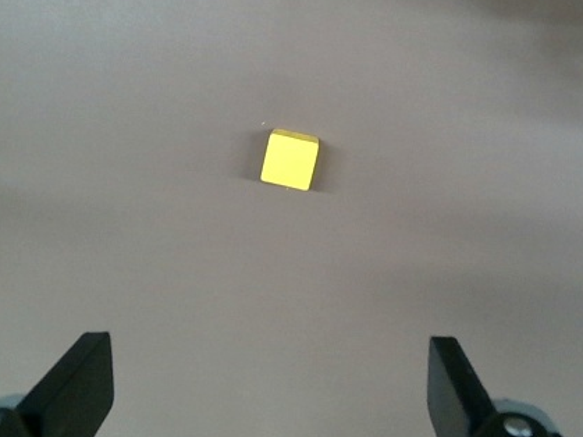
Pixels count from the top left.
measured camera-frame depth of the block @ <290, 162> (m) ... 0.536
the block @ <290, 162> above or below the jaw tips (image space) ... above
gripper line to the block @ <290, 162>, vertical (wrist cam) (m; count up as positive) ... 0.008
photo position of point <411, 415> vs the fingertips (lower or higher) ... lower
